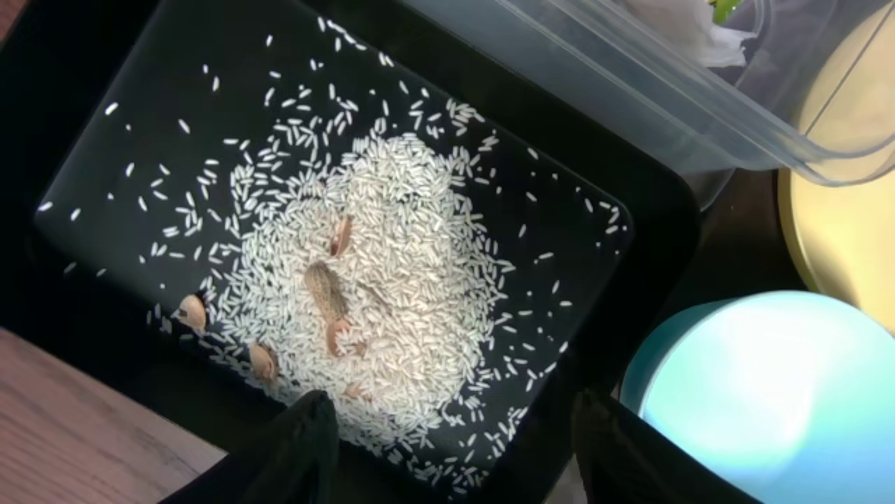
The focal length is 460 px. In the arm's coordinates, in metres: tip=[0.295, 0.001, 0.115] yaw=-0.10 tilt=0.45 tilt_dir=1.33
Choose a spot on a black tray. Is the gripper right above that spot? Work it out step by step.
Black tray: at (141, 364)
Where the gripper would land: (431, 322)
Gap right in the image ≈ -0.124 m
Gap up in the image ≈ -0.016 m
Image right, in the arm's axes = (cos(yaw), sin(yaw)) = (cos(-0.10), sin(-0.10)) = (0.995, -0.100)
Image up, in the arm's axes = (-sin(yaw), cos(yaw)) = (0.100, 0.995)
Move = gap right × image right + gap up × image up = -0.124 × (0.995, -0.100) + (-0.016) × (0.100, 0.995) = (-0.125, -0.004) m
Target = tip + move = (0.295, 0.001) + (-0.125, -0.004) = (0.170, -0.003) m
Distance to move = √((-0.125)² + (-0.004)²) = 0.125 m
Lined up (within 0.02 m)? 0.125 ≥ 0.02, so no
